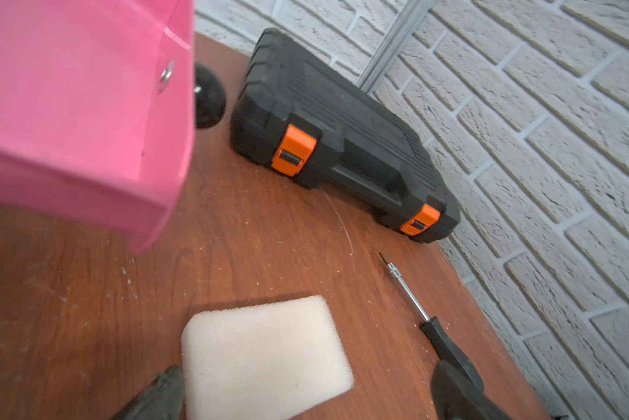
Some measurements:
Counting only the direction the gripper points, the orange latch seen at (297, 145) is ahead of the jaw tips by 236 millimeters.
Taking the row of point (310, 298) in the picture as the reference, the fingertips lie below it.
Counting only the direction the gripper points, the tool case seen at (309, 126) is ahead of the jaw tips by 243 millimeters.
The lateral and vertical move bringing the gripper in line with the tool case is 1 millimeter left and 57 millimeters up.
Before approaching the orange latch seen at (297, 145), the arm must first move 15 millimeters left and 39 millimeters up.
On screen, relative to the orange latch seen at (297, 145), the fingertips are lower.
